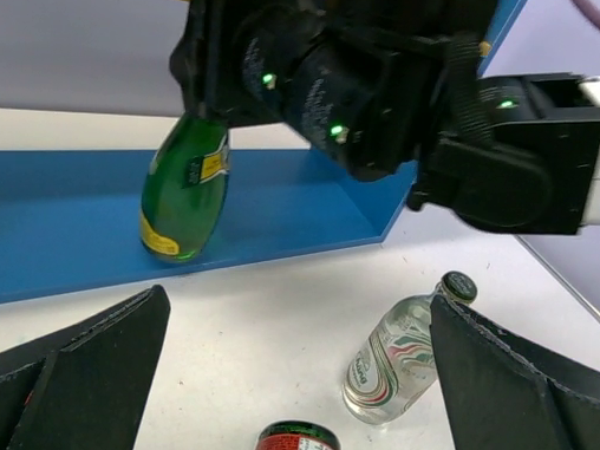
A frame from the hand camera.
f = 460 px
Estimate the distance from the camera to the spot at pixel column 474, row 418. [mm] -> 104 millimeters
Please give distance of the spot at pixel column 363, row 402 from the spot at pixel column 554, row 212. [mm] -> 252 millimeters
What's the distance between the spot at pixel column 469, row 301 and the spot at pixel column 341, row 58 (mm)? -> 196 millimeters
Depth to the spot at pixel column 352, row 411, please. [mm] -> 410 millimeters
